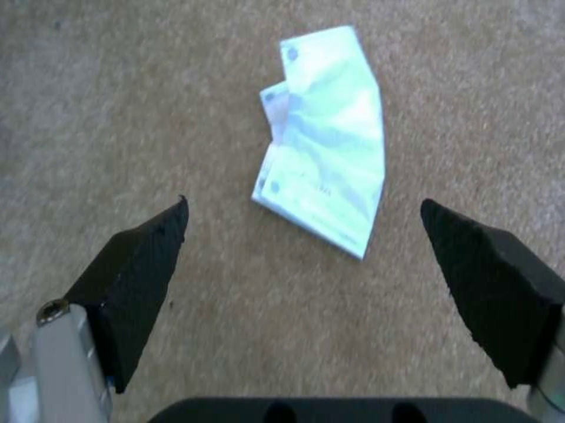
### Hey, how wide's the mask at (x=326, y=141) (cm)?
around 8.6 cm

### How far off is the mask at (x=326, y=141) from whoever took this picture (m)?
around 0.211 m

